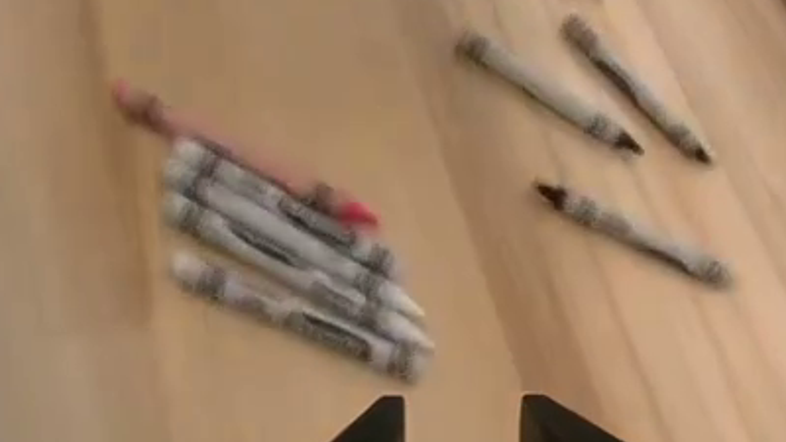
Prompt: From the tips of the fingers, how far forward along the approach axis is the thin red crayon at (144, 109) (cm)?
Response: 11.6

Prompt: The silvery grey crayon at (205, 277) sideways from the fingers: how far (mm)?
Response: left 71

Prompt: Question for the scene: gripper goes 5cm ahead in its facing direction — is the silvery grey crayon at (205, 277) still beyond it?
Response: yep

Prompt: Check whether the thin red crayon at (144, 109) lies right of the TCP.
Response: nope

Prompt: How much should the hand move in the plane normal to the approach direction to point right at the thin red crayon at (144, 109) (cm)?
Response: left 9.6, then up 4.4

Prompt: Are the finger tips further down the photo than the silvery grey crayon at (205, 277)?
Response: yep

